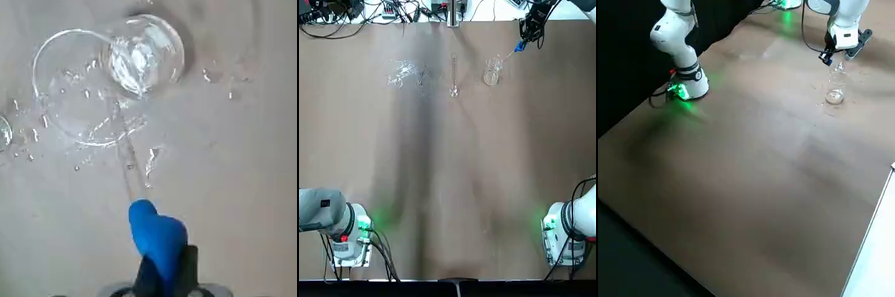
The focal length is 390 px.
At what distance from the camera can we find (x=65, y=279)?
1.940ft

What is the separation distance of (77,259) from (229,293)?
0.473 meters

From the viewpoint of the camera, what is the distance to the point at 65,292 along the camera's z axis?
60.3cm

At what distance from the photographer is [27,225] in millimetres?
572

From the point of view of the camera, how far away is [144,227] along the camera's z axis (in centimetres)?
14.7

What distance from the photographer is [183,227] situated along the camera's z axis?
149 millimetres

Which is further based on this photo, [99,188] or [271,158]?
[99,188]

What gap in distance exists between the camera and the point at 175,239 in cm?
14.3

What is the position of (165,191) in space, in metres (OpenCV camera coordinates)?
(0.021, 0.050, 0.462)

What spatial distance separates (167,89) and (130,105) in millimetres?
49

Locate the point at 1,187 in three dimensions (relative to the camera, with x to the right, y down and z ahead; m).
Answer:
(-0.197, 0.052, 0.557)

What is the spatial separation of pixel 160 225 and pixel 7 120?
404mm

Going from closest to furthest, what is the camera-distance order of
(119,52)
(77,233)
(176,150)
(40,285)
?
(119,52) → (176,150) → (77,233) → (40,285)

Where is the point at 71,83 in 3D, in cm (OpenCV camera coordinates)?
(-8.5, -7.4, 44.6)

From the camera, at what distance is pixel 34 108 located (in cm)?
48.0

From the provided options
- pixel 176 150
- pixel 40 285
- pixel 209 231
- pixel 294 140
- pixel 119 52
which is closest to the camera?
pixel 294 140

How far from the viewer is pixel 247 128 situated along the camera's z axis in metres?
0.391

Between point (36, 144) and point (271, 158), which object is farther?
point (36, 144)

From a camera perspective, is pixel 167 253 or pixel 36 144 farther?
pixel 36 144

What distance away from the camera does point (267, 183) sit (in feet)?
1.344

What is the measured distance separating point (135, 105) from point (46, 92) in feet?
0.363

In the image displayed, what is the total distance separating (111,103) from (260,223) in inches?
8.44

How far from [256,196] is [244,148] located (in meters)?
0.059
